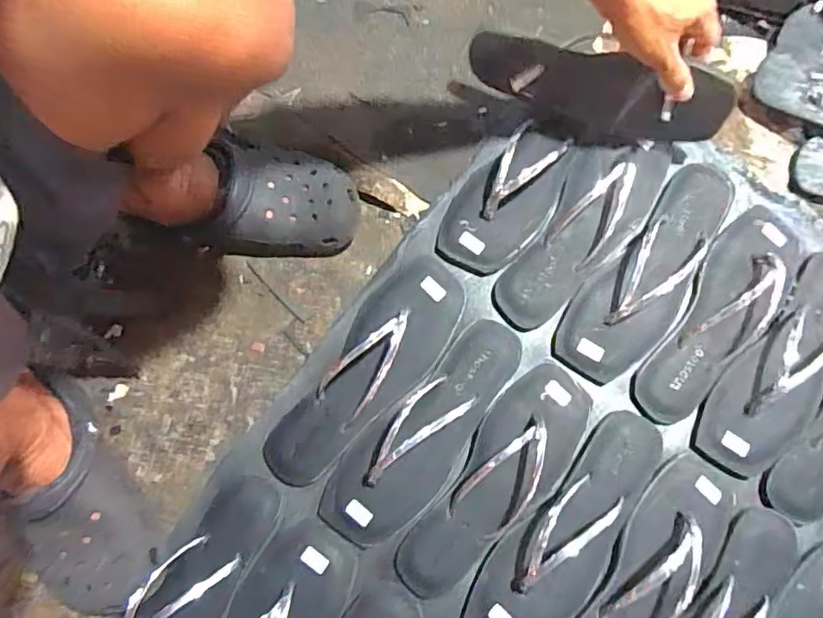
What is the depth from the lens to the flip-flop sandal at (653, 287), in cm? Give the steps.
Edge pixels: (729, 179), (574, 370)
Actual span across the view ≈ 24.1 cm
Apparent span = √((729 − 574)² + (370 − 179)²) = 246 px
Focal length ≈ 590 px
Distance from the camera = focal length × actual span / apparent span = 590 × 24.1 / 246 = 57.8 cm
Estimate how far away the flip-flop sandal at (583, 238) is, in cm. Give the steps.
Edge pixels: (631, 149), (524, 331)
Actual span across the view ≈ 21.1 cm
Apparent span = √((631 − 524)² + (331 − 149)²) = 211 px
Distance from the camera = focal length × actual span / apparent span = 590 × 21.1 / 211 = 59.0 cm
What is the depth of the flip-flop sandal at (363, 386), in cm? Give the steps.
Edge pixels: (266, 464), (453, 278)
Actual span across the view ≈ 26.0 cm
Apparent span = √((453 − 266)² + (464 − 278)²) = 264 px
Distance from the camera = focal length × actual span / apparent span = 590 × 26.0 / 264 = 58.1 cm
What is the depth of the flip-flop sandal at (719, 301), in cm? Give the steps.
Edge pixels: (780, 218), (659, 423)
Actual span across the view ≈ 23.0 cm
Apparent span = √((780 − 659)² + (423 − 218)²) = 238 px
Distance from the camera = focal length × actual span / apparent span = 590 × 23.0 / 238 = 57.0 cm
